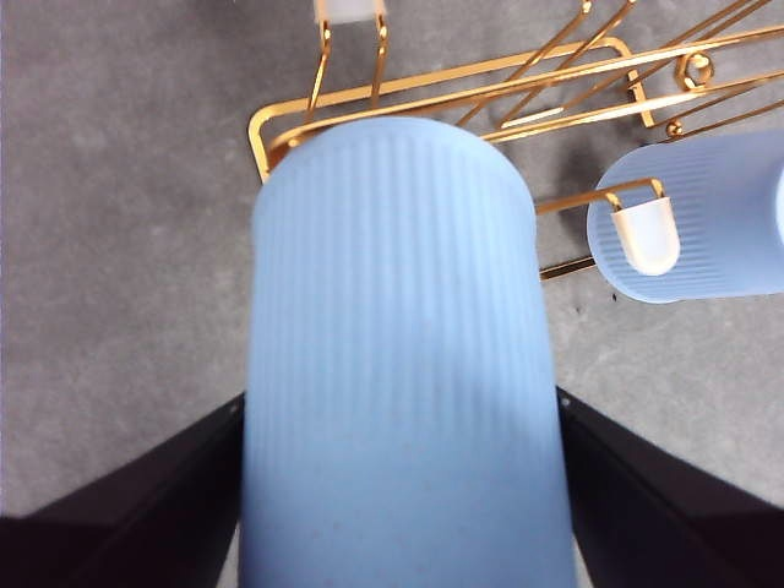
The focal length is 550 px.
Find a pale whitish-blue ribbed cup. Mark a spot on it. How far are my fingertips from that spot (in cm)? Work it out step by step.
Where the fingertips would meet: at (400, 407), depth ≈ 13.3 cm
Pale whitish-blue ribbed cup: at (404, 462), depth ≈ 8.4 cm
Ahead = object depth - fingertip depth = 8.4 - 13.3 = -4.9 cm
Right of the fingertips ≈ 0.1 cm
Down from the fingertips ≈ -0.2 cm
Total distance = sqrt(ahead^2 + right^2 + down^2) = sqrt((-4.9)^2 + 0.1^2 + (-0.2)^2) = 4.9 cm
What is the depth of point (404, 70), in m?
0.319
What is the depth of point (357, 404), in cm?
8.7
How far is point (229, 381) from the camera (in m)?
0.295
